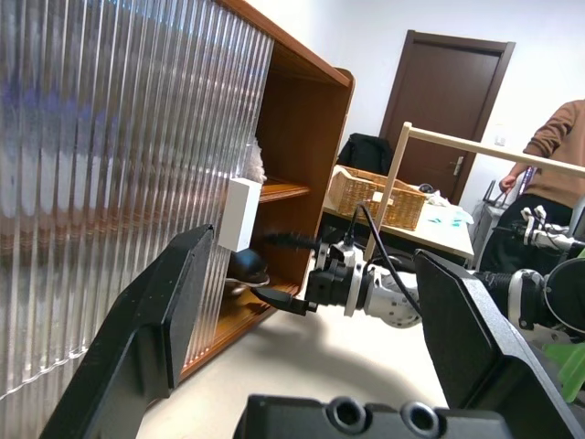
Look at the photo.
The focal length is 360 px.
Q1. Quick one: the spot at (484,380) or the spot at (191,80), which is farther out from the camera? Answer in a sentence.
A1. The spot at (191,80) is the farther one.

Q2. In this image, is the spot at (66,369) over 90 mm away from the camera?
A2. yes

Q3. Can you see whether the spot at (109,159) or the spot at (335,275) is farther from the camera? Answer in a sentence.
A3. The spot at (335,275) lies farther out.

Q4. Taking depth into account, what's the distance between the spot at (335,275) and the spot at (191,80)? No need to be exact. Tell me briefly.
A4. Around 271 mm, point to point.

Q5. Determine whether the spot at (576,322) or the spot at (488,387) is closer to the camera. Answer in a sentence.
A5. That's the spot at (488,387).

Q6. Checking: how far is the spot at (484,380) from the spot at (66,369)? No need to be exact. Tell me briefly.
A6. 208 mm or so.

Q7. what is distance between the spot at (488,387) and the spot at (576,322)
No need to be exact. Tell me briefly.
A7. Roughly 328 mm.

